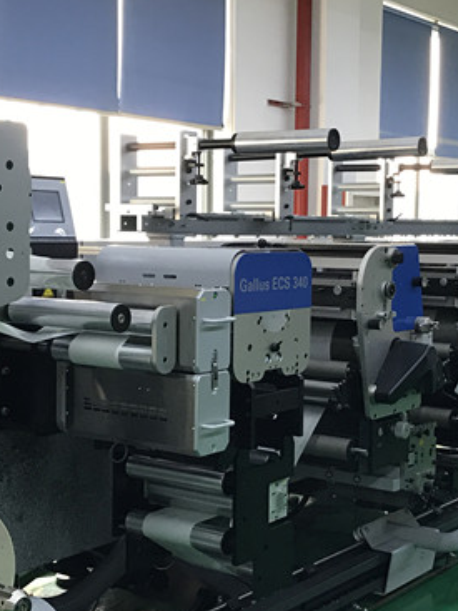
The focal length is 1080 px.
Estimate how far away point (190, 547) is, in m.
2.93
